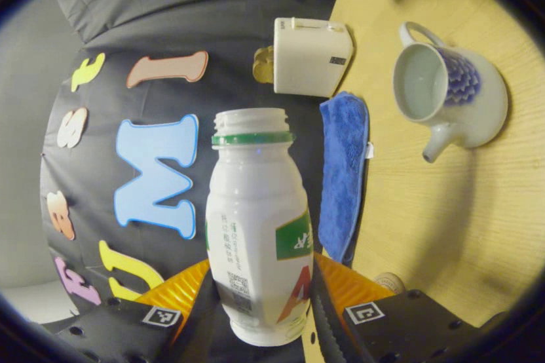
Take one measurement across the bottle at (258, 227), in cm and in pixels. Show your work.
True span ~ 5.0 cm
Edges: (205, 231), (311, 224)
Span in the image = sqrt((311 - 205)**2 + (231 - 224)**2) = 106 px
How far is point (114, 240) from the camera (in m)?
0.567
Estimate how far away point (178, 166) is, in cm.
55.1
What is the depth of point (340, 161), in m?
0.415
